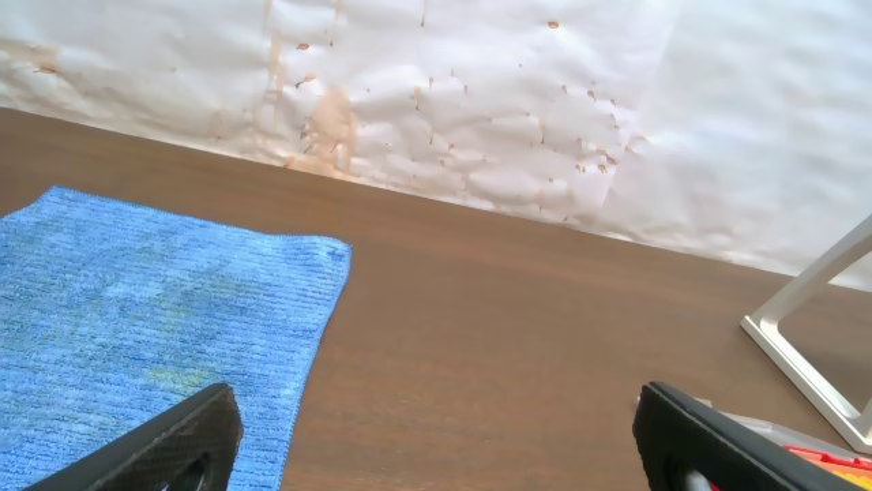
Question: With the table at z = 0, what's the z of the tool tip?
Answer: 170 mm

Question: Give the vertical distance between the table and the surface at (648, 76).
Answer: 215 mm

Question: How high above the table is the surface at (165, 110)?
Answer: 38 mm

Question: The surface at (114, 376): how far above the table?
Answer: 0 mm

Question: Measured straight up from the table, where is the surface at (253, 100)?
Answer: 77 mm

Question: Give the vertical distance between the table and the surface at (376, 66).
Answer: 151 mm

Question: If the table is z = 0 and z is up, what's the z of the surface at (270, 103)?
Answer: 77 mm

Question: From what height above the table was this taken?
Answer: 248 mm

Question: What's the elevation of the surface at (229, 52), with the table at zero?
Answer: 128 mm

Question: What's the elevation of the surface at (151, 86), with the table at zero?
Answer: 65 mm

